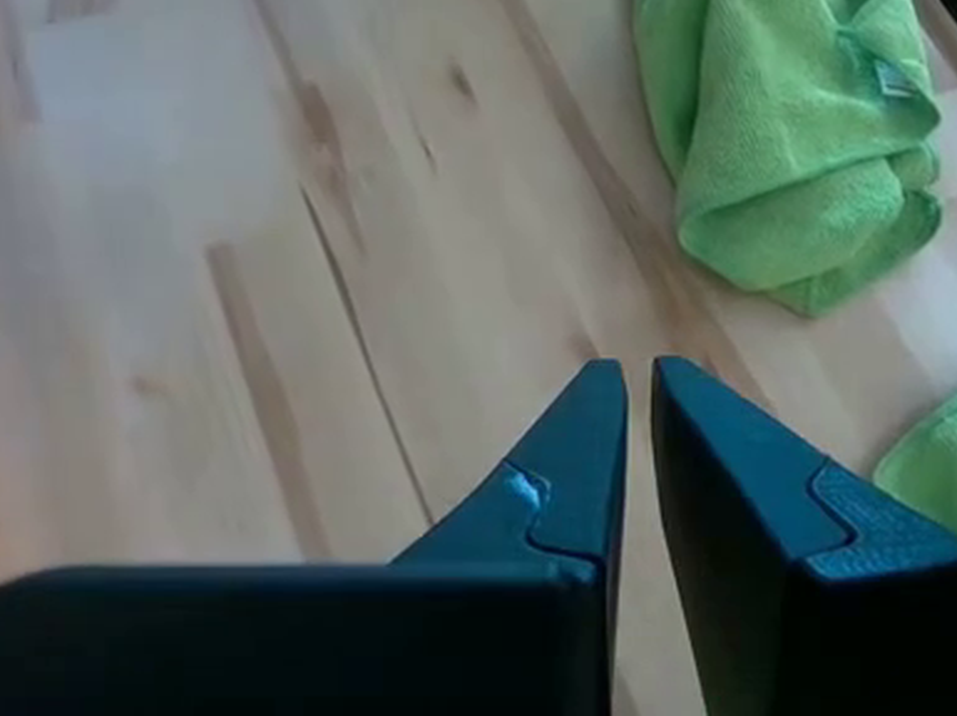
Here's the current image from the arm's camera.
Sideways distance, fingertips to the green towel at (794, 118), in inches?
3.2 in to the right
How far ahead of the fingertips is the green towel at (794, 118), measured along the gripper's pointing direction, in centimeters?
About 24.6 cm
